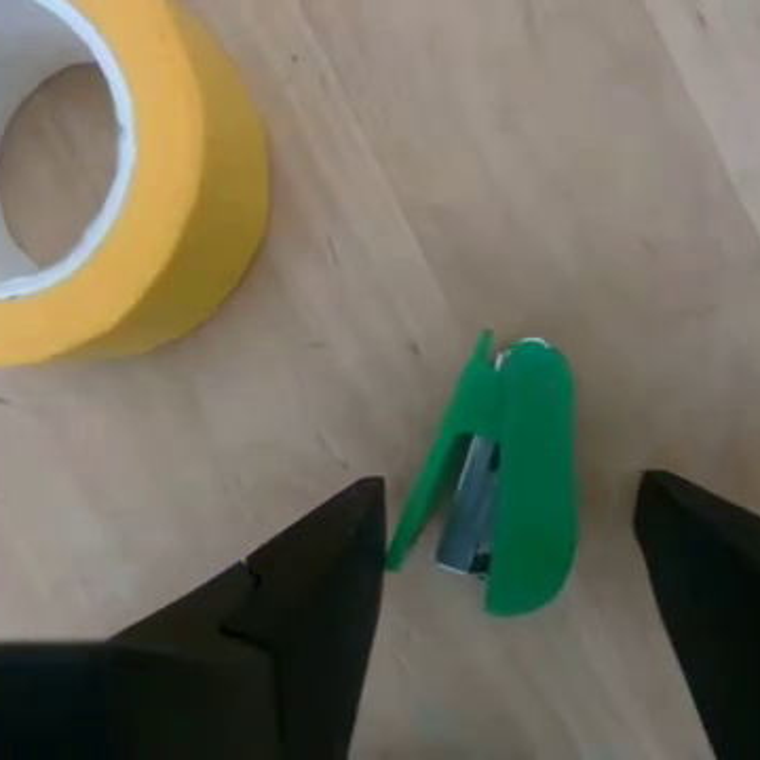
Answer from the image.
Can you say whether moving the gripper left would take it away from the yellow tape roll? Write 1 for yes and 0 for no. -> 0
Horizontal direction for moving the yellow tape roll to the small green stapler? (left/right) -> Right.
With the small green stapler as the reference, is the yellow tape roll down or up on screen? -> Up.
